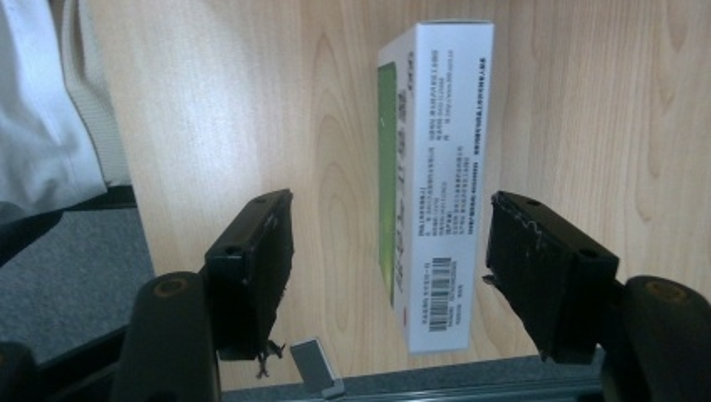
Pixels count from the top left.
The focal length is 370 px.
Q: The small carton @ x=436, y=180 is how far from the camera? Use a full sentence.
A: From the lens, the small carton @ x=436, y=180 is about 5.3 in away.
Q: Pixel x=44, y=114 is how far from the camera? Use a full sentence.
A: From the lens, pixel x=44, y=114 is about 9.4 in away.
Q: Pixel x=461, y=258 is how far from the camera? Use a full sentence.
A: From the lens, pixel x=461, y=258 is about 5.6 in away.
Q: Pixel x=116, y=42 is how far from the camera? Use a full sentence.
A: From the lens, pixel x=116, y=42 is about 8.0 in away.
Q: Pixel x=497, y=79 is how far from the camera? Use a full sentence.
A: From the lens, pixel x=497, y=79 is about 8.9 in away.
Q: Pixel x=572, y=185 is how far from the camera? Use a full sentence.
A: From the lens, pixel x=572, y=185 is about 10.0 in away.
